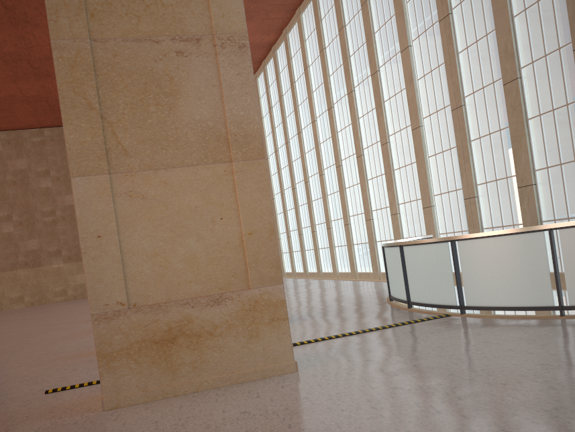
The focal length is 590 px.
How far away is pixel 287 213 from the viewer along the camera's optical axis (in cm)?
4803

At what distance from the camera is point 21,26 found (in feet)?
119

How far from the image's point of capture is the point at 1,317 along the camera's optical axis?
4410 cm

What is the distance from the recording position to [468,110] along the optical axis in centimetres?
2258

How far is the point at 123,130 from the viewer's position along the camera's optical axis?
927 cm

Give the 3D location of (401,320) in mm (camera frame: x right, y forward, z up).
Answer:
(2624, 13499, -2407)

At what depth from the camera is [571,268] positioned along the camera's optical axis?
10.9 m

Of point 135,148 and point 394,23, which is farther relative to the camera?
point 394,23

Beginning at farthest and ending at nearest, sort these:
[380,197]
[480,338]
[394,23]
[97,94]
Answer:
[380,197] > [394,23] > [480,338] > [97,94]

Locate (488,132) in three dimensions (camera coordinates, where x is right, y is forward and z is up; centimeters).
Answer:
(726, 2157, 300)

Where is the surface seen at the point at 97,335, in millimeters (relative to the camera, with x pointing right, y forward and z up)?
(-2843, 8853, -1790)

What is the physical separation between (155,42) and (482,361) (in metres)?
6.93

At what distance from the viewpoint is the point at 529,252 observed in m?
11.4

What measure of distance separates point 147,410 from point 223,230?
2958mm

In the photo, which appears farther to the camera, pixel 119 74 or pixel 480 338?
pixel 480 338

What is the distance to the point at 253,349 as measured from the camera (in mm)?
9449

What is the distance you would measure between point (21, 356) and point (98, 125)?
11034 mm

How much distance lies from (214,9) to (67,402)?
688cm

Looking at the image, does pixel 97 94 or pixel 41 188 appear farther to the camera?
pixel 41 188

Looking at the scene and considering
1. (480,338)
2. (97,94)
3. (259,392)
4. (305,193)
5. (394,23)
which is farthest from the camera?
(305,193)

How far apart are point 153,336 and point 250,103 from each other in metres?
4.01

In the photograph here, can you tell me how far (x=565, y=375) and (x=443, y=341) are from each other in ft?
10.8

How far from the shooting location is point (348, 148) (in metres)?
34.3
